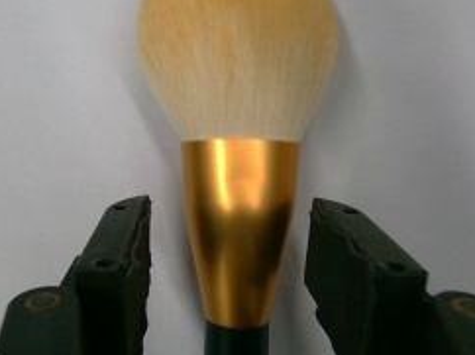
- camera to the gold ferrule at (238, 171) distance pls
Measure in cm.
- 8.3cm
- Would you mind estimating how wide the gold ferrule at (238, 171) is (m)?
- 0.020m
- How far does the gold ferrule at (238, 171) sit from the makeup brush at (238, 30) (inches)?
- 1.0in
